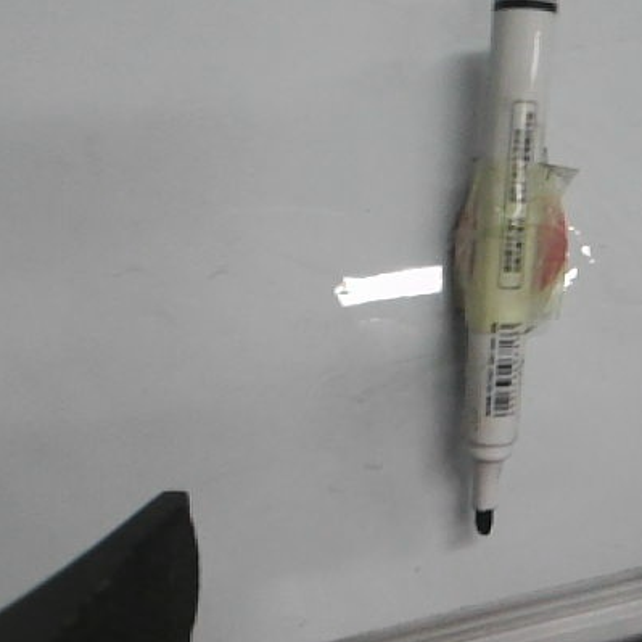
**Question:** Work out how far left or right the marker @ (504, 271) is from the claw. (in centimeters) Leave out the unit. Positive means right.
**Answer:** 1.8

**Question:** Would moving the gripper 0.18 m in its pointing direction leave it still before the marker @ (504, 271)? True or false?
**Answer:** false

